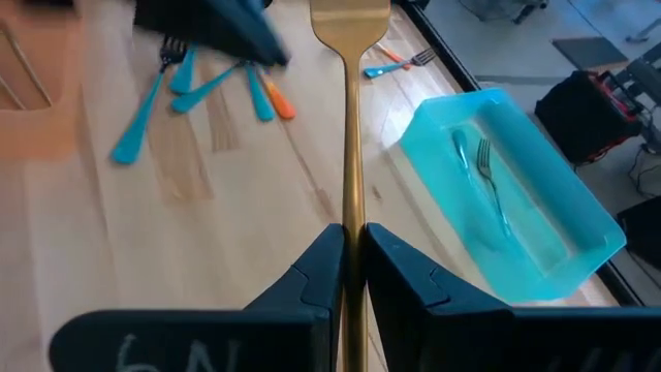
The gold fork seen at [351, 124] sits 0.039 m from the gripper's fingertips.
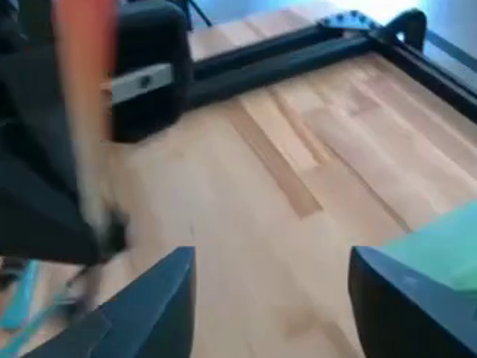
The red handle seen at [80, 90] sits 0.058 m from the gripper's fingertips.
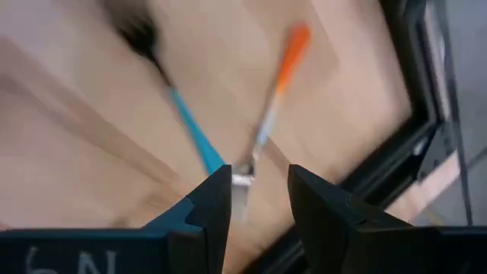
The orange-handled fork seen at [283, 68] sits 0.112 m from the gripper's fingertips.
